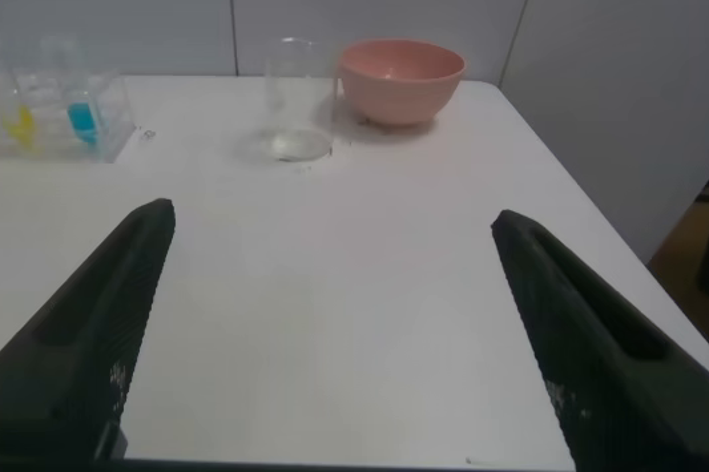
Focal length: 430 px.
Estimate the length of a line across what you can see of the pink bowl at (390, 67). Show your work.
Real size ≈ 12.4 cm
Edges: (342, 78), (455, 86)
Size in the image = √((455 - 342)² + (86 - 78)²) = 113 px
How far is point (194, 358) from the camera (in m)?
0.280
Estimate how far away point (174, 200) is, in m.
0.415
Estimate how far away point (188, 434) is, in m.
0.243
